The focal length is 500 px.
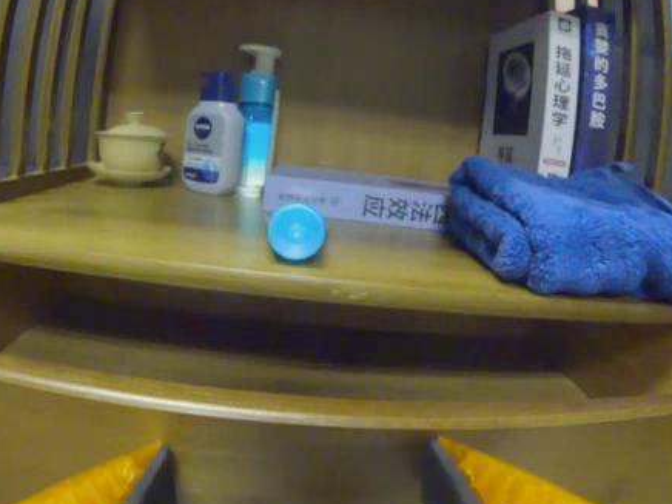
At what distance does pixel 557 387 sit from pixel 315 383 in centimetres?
21.1

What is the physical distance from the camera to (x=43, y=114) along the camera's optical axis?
391 millimetres

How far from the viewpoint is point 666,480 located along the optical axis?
0.567 feet

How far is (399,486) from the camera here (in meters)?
0.153

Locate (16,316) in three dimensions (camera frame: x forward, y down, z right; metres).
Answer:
(0.345, 0.059, -0.257)

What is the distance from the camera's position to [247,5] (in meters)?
0.529

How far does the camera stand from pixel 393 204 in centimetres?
43.4

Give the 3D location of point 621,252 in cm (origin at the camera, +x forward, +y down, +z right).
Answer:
(25.5, -0.1, 16.3)

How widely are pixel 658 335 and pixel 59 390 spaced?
0.363m

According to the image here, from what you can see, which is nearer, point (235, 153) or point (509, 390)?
point (509, 390)

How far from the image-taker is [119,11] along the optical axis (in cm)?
50.8

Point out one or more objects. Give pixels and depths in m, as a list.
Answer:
- bench (170, 242): 0.283 m
- small blue ball (296, 231): 0.262 m
- drawer (276, 427): 0.144 m
- flat book (356, 196): 0.431 m
- blue pump bottle (258, 119): 0.499 m
- lidded cup (131, 147): 0.468 m

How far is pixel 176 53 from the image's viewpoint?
1.756ft

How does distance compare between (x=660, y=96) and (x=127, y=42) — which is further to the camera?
(x=127, y=42)

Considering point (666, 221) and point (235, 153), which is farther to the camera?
point (235, 153)

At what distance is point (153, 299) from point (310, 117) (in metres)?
0.299

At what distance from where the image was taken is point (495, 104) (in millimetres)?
550

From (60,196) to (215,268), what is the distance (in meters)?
0.237
